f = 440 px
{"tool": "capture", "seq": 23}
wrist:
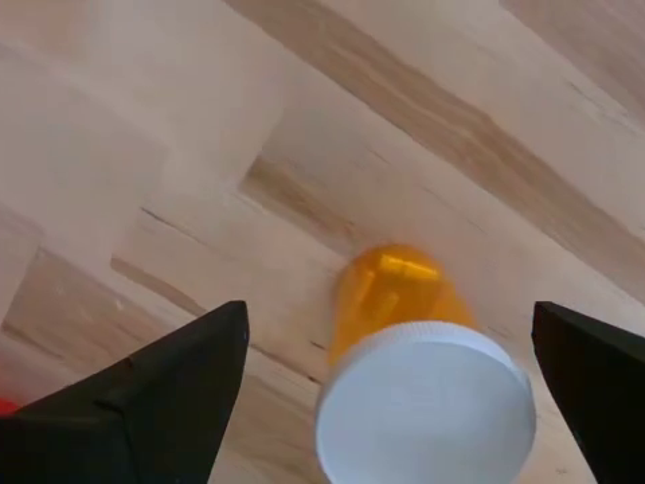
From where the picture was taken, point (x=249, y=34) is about 13 cm away.
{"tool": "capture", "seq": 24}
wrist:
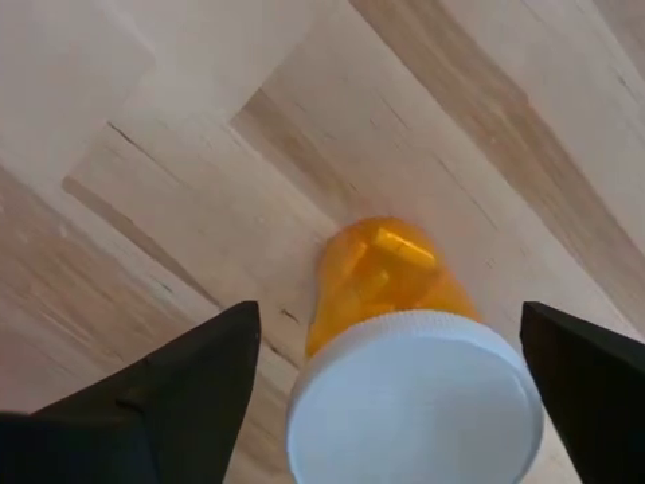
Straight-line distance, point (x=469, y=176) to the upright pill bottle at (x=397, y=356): 7 cm.
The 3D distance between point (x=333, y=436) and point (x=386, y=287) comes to 5 cm.
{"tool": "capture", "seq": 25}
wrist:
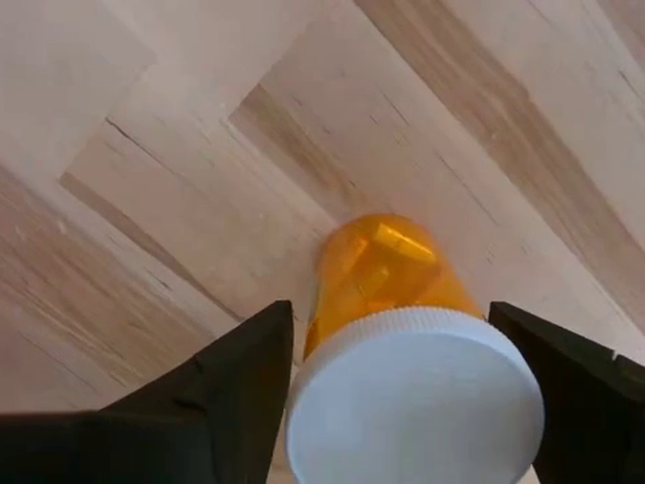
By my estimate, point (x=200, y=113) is 12 cm from the camera.
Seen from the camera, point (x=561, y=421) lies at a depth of 7 cm.
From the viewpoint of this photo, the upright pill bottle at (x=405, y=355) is 7 cm away.
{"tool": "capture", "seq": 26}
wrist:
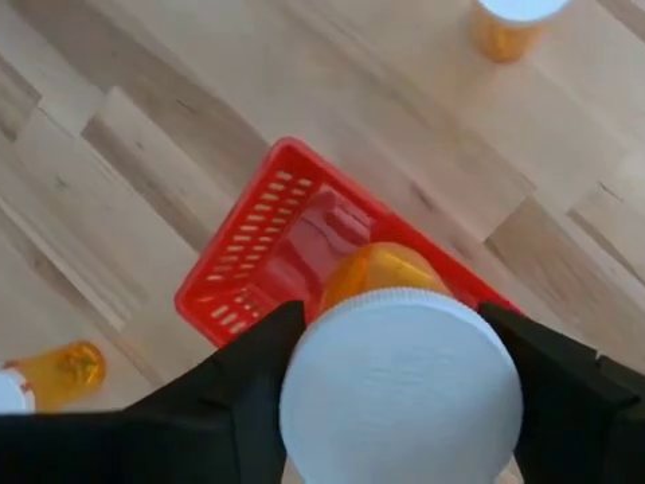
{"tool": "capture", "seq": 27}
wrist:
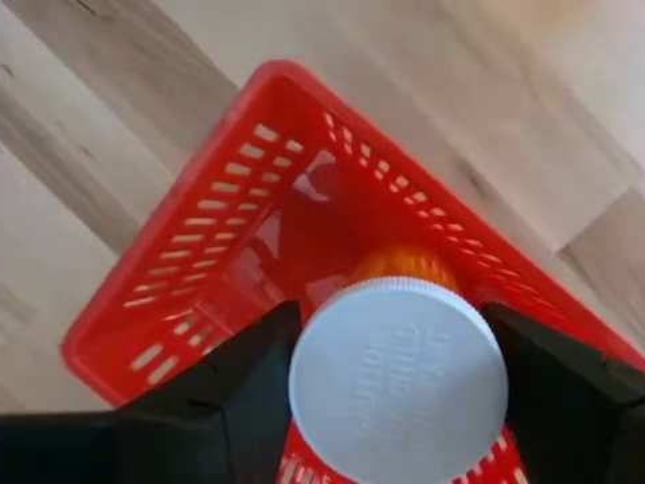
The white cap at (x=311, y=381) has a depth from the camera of 8 cm.
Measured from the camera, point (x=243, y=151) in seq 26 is 28 cm away.
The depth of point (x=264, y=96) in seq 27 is 12 cm.
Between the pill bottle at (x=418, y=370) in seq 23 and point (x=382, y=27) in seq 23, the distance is 10 cm.
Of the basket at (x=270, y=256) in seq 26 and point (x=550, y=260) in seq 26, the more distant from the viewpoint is the basket at (x=270, y=256) in seq 26.
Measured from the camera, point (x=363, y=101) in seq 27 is 17 cm away.
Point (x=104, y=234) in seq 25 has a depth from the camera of 13 cm.
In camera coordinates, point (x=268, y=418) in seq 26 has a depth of 8 cm.
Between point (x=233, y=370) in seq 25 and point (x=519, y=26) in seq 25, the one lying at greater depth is point (x=519, y=26) in seq 25.
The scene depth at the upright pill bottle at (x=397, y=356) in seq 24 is 7 cm.
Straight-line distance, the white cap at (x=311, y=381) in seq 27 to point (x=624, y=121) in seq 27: 15 cm.
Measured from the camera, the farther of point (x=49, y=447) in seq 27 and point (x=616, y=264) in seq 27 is point (x=616, y=264) in seq 27.
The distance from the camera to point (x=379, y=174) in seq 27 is 16 cm.
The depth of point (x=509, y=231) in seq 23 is 14 cm.
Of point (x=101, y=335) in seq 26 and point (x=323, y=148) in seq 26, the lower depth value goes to point (x=323, y=148) in seq 26.
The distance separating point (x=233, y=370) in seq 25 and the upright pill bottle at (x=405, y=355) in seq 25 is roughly 3 cm.
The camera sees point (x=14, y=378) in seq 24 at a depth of 15 cm.
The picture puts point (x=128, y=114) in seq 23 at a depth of 14 cm.
